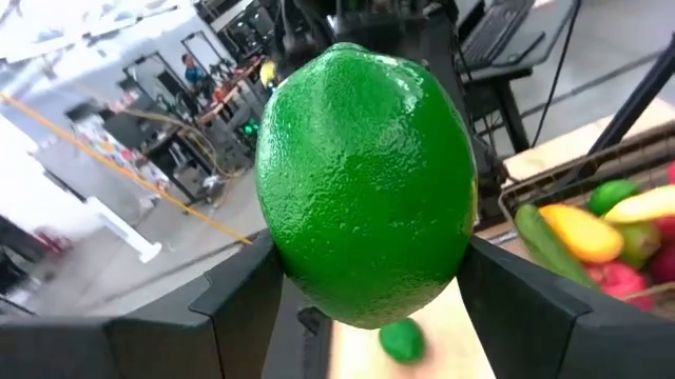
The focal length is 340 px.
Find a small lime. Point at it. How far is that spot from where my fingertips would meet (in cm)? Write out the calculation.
Where the fingertips would meet: pixel (371, 252), depth ≈ 11.0 cm
Small lime: pixel (401, 340), depth ≈ 50.2 cm
Forward = object depth - fingertip depth = 50.2 - 11.0 = 39.2 cm
Right of the fingertips ≈ 8.0 cm
Down from the fingertips ≈ 19.9 cm
Total distance = √(forward² + right² + down²) = √(39.2² + 8.0² + 19.9²) = 44.7 cm
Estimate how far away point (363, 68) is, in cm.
8.4
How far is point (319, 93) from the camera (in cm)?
8.2
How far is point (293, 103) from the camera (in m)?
0.085
